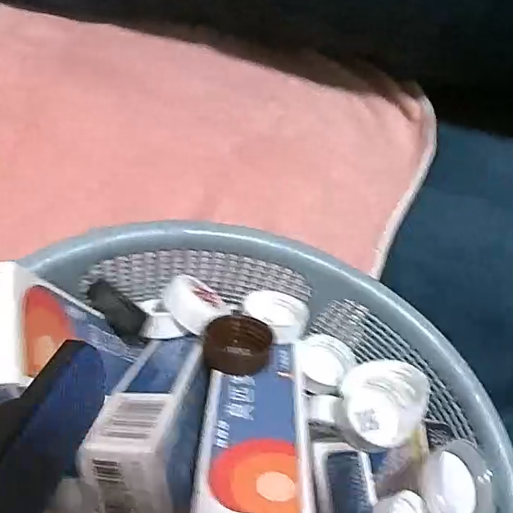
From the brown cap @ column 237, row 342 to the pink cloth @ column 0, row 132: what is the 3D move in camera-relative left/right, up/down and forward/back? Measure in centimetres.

20.4 centimetres to the left, 10.9 centimetres up, 12.0 centimetres forward

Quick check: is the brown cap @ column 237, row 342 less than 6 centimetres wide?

yes

